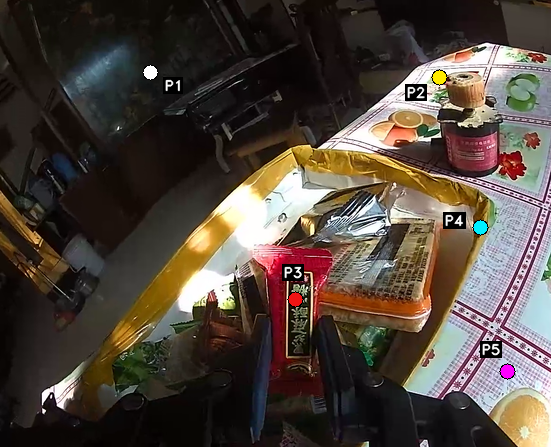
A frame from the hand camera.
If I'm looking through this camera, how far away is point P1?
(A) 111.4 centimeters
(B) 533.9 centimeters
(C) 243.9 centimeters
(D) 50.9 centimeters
C

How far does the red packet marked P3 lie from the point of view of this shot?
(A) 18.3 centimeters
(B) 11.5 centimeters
B

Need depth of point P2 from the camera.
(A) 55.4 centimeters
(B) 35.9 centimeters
B

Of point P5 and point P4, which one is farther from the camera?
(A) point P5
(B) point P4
B

